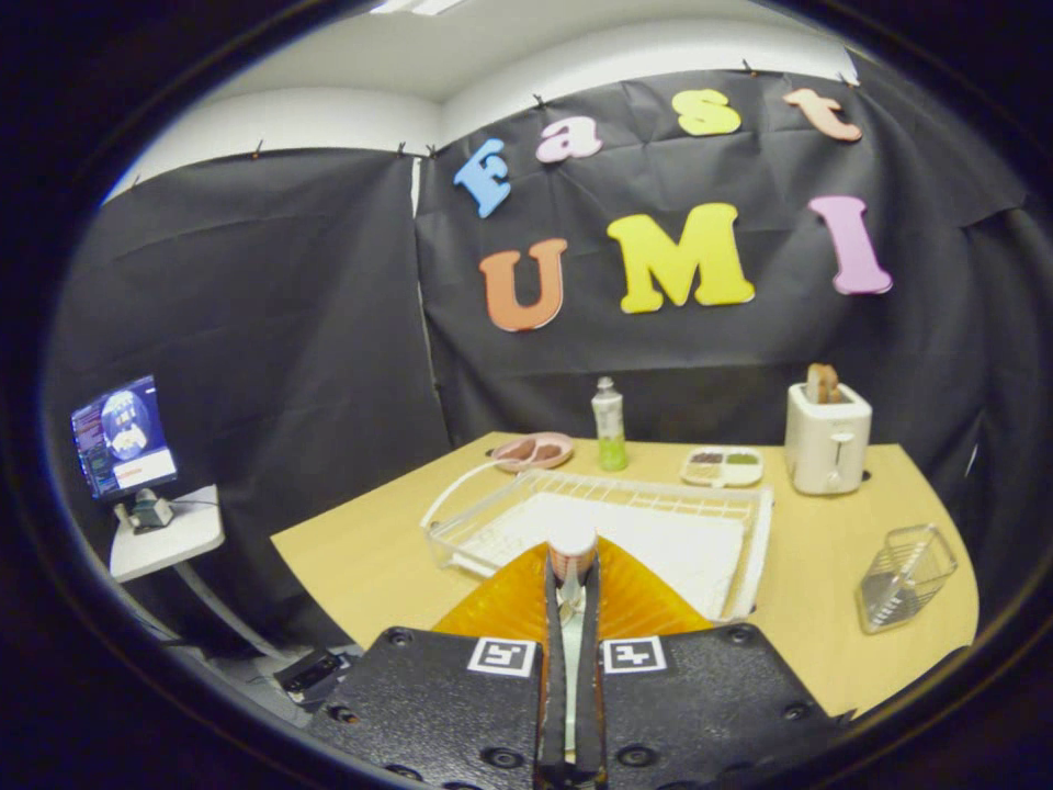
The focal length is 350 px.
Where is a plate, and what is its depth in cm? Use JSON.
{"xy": [533, 449], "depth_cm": 87.2}
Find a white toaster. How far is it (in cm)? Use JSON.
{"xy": [827, 437], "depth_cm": 44.3}
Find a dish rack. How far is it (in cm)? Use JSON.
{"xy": [607, 517], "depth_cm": 51.3}
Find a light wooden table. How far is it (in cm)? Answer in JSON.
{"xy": [355, 560], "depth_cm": 40.4}
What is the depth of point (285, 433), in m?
0.75
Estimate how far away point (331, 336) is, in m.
0.85
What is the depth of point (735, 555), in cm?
36.7
